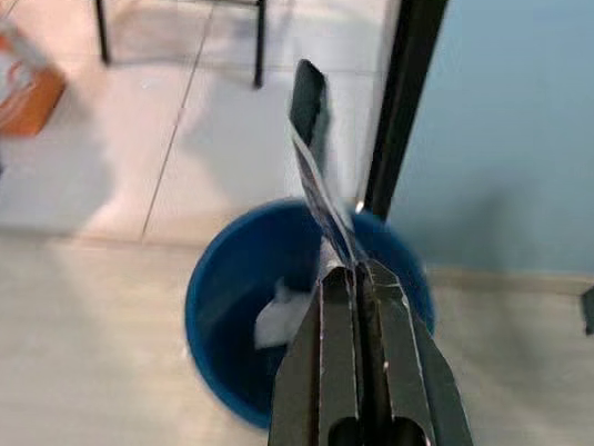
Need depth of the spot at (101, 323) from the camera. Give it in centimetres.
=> 86.0 centimetres
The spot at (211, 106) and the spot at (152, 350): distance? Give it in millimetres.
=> 583 millimetres
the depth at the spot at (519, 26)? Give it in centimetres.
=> 37.8 centimetres
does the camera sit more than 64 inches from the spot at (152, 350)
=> no
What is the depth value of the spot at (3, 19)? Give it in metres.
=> 0.951 metres
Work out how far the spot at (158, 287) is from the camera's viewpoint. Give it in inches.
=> 34.9 inches
